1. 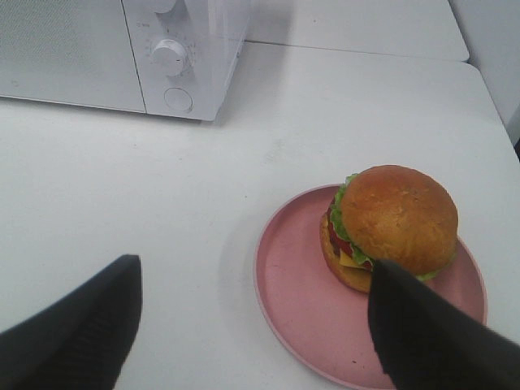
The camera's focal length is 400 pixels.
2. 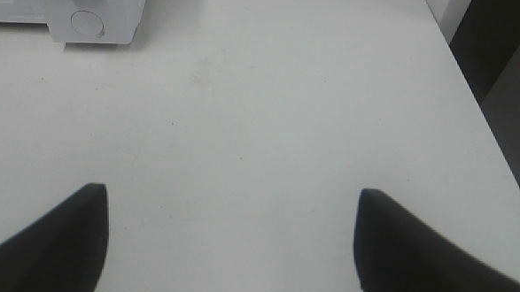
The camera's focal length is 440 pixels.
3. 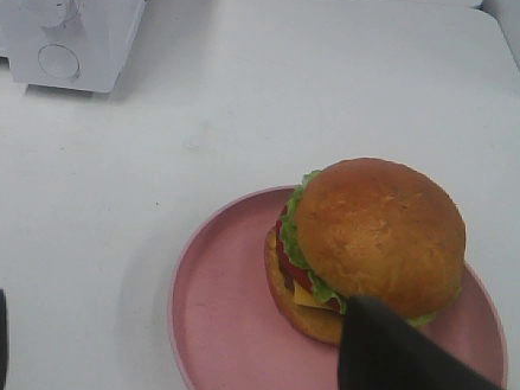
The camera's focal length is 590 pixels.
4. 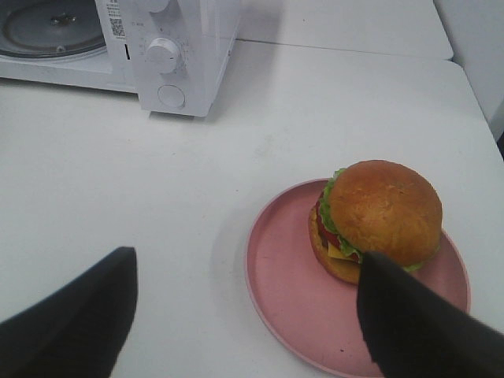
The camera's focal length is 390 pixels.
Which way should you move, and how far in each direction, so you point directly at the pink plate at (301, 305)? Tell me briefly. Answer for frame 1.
I'd say 4.1 centimetres right and 16.4 centimetres down.
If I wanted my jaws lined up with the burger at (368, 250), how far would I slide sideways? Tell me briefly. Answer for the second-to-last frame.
Approximately 10.2 centimetres right.
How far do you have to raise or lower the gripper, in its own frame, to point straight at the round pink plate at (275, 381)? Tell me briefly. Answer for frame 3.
17.0 centimetres down relative to the gripper axis.
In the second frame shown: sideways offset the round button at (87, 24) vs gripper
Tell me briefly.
Estimate: 16.2 centimetres left.
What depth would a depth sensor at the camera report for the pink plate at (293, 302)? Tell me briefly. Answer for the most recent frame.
Maybe 36.2 centimetres.
